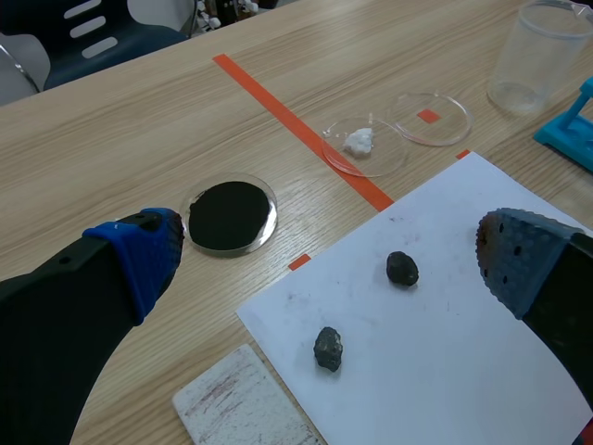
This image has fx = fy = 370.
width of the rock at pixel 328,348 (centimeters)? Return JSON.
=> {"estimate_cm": 1.9}
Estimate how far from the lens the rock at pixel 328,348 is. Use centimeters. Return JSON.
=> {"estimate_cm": 25.1}
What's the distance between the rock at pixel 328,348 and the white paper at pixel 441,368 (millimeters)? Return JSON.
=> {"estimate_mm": 85}
